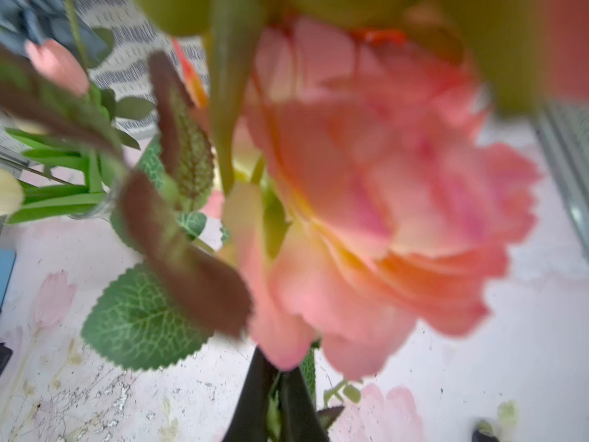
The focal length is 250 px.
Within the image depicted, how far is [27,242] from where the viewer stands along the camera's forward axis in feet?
1.723

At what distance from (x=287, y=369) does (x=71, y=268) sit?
621mm

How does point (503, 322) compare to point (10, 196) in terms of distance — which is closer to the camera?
point (10, 196)

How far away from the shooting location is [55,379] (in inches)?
16.17

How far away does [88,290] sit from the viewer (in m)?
0.452

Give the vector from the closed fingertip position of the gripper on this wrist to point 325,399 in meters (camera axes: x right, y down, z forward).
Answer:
(0.048, 0.165, 0.232)

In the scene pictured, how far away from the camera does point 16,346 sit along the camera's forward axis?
0.448m

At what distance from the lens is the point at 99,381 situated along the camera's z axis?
1.295ft

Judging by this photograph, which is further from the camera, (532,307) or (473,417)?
(532,307)

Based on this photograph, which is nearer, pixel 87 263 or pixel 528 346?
pixel 528 346

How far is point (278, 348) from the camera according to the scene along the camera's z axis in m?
0.076

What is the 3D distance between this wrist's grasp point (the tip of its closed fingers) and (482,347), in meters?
0.332

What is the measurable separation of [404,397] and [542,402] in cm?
13.4

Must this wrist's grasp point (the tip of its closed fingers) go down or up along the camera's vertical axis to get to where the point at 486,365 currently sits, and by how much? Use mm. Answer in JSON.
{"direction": "down", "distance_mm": 107}

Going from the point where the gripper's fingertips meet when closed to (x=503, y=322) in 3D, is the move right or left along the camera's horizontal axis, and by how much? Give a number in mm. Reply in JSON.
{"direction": "right", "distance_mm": 254}

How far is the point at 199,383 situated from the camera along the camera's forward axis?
36.4 cm

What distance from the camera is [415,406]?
0.313 metres

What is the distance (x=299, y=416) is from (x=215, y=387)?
36.7 centimetres

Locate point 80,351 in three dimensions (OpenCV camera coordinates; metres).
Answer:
(-0.395, 0.223, 0.418)

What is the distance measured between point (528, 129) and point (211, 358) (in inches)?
22.17

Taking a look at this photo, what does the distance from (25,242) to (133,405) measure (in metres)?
0.475

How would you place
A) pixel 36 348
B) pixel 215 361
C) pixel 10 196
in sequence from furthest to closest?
pixel 36 348
pixel 215 361
pixel 10 196

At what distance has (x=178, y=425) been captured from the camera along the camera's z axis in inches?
13.89

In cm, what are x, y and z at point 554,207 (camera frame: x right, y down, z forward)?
(32.8, -1.7, 35.0)

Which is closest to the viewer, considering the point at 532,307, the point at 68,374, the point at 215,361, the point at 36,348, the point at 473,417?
the point at 473,417

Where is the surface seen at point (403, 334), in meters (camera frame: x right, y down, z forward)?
(0.032, 0.032, 0.079)
